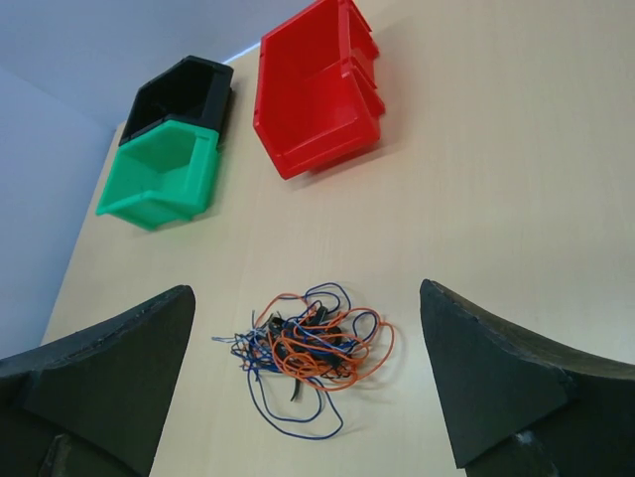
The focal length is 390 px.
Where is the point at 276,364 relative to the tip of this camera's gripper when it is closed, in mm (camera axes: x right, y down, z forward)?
(-31, 85, 182)

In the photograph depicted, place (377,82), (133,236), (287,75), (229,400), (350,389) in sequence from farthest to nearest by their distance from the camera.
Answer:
1. (133,236)
2. (287,75)
3. (377,82)
4. (229,400)
5. (350,389)

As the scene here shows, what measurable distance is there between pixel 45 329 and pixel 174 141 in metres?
0.489

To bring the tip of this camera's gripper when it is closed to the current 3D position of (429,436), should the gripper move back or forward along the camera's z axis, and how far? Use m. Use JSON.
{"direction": "forward", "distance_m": 0.128}

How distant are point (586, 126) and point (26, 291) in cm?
90.3

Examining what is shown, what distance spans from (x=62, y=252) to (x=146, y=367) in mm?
844

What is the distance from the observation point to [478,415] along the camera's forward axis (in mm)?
95

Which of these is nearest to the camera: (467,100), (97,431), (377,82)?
(97,431)

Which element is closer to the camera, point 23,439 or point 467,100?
point 23,439

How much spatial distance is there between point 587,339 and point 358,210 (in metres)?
0.215

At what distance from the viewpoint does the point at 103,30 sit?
65.4 cm

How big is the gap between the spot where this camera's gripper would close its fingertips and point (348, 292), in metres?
0.215

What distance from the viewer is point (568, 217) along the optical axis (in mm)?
274

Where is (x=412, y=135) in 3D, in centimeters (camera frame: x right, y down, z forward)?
(9.0, -10.3, 38.2)

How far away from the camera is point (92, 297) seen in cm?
65.5

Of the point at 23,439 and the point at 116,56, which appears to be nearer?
the point at 23,439

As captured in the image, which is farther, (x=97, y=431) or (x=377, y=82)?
(x=377, y=82)

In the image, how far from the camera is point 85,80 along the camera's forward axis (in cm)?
78.0

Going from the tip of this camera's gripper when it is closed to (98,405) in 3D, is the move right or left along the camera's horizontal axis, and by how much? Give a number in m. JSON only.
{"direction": "left", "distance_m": 0.043}

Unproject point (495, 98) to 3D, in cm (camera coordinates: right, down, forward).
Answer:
(15.5, -12.5, 34.2)

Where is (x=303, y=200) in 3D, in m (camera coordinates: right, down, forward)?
(-0.018, -0.046, 0.440)

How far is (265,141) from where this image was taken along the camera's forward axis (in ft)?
1.357

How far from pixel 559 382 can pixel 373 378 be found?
0.269m

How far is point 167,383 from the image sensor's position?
122 mm

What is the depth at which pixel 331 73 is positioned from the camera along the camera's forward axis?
488 millimetres

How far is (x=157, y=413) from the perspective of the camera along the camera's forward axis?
114 mm

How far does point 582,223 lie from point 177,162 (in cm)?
55.1
